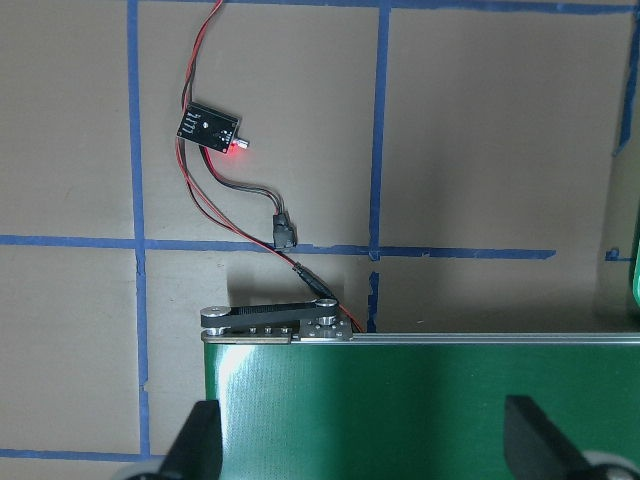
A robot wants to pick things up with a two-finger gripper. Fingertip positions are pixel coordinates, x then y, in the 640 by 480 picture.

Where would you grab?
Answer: [[264, 230], [304, 229]]

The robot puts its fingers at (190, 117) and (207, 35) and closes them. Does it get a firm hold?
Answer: No

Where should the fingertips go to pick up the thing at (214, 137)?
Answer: [[208, 158], [225, 102]]

